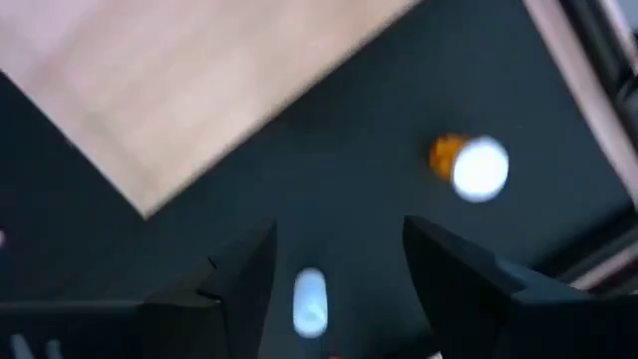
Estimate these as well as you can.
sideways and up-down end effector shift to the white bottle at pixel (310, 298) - Left by 2cm; down by 16cm.
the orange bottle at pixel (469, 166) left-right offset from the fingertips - Right by 11cm.
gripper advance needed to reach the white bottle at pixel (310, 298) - 15cm.
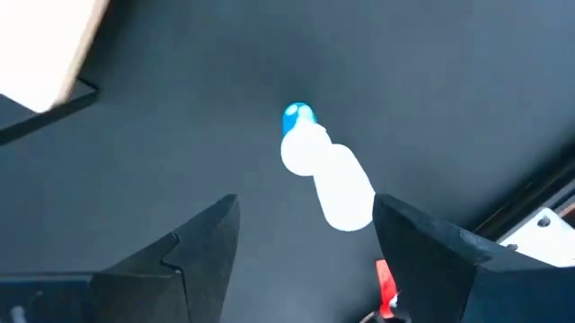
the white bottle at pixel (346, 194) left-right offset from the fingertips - Right by 2cm.
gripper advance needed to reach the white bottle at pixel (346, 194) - 5cm.
